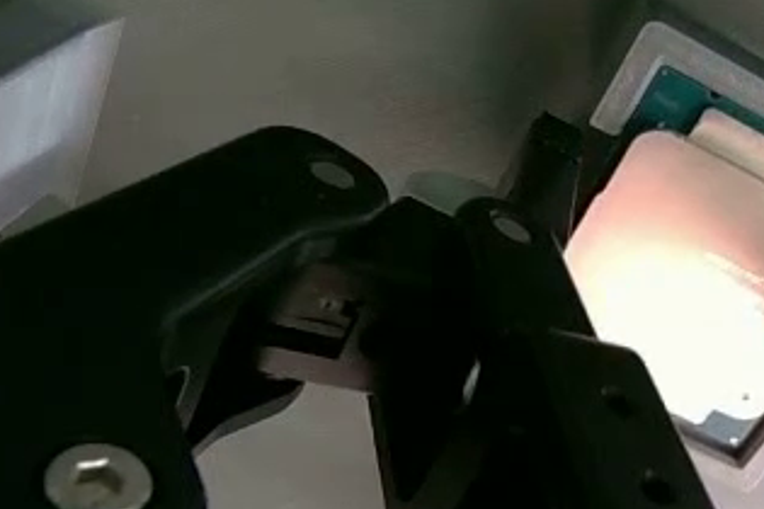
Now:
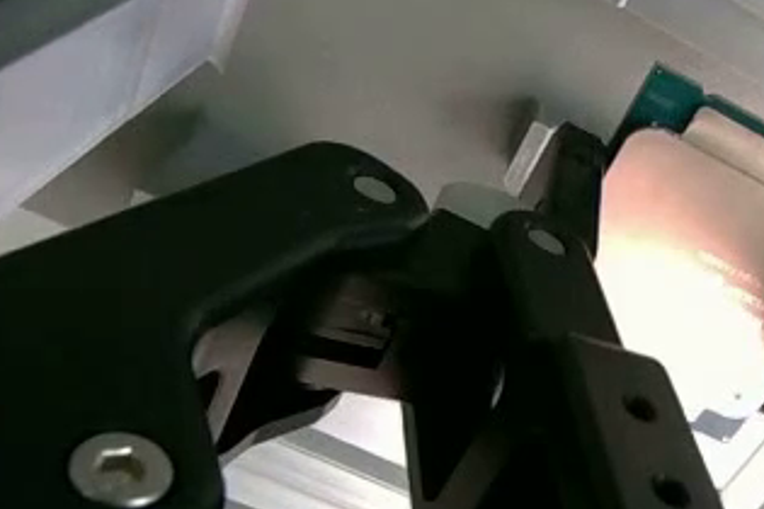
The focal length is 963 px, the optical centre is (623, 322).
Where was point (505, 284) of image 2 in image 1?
on the gripper
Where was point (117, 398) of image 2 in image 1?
on the gripper
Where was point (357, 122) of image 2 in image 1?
hidden
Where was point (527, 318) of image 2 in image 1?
on the gripper
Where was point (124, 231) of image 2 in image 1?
on the gripper
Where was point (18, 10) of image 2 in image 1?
out of view
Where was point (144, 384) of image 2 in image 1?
on the gripper
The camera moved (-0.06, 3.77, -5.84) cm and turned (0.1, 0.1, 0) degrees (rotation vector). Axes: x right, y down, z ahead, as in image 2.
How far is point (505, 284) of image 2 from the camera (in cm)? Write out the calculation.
In image 1: it moves with the camera, so can't triangulate
Depth by eye ~ 10.2 cm
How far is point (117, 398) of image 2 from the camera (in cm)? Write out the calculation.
In image 1: it moves with the camera, so can't triangulate
Depth by eye ~ 7.0 cm
